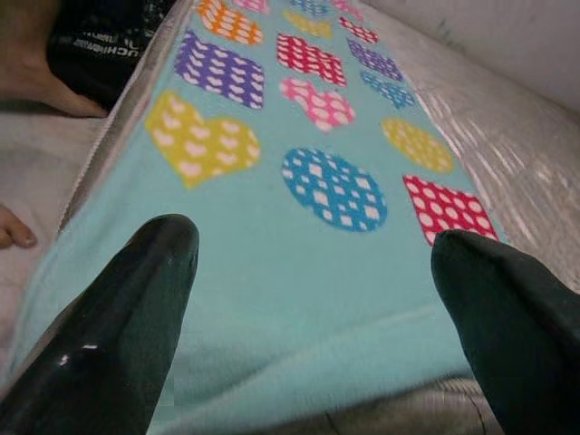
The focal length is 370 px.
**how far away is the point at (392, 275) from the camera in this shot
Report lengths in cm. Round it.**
34 centimetres

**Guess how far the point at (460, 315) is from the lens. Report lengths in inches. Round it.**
4 inches

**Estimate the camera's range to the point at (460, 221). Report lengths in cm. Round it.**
48 centimetres

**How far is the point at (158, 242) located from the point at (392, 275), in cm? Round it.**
30 centimetres

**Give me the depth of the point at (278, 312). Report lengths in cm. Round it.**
26 centimetres

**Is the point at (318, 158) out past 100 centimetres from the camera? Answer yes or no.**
No

